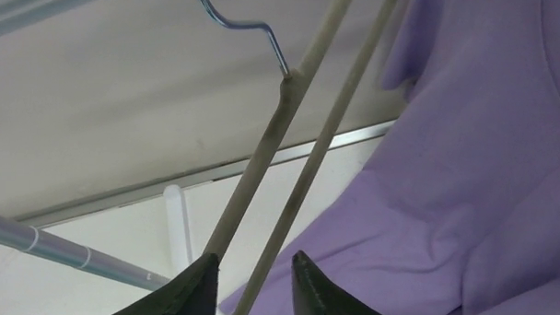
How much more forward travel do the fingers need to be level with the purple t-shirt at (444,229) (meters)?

0.207 m.

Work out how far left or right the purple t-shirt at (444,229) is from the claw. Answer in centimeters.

Right 24.1 cm.

